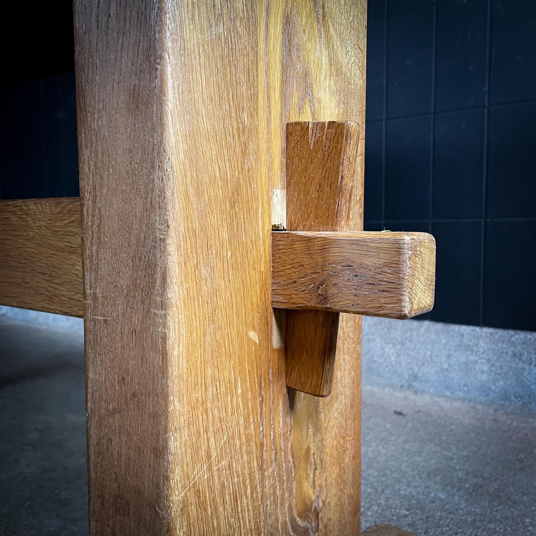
The distance between the lens and the square wall tile near 409,62 is 1078 mm.
The distance between the lens and the surface at 26,408 is 908 mm.
The distance between the lens and the surface at 160,270 is 243 mm.
The distance between the lens and the surface at 286,388 is 297 mm.
